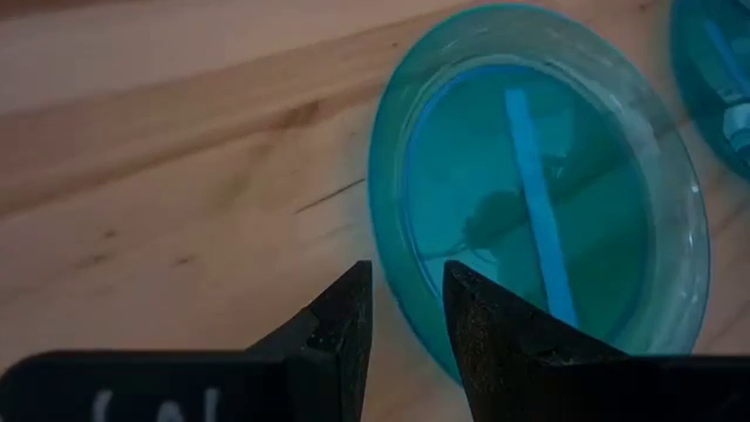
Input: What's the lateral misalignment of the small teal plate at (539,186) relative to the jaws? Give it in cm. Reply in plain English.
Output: Should be 6 centimetres to the right.
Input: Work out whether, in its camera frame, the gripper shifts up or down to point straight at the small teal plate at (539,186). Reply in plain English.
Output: Head up to aim at the small teal plate at (539,186).
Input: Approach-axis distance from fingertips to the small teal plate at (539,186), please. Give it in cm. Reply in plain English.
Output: That'd be 6 centimetres.
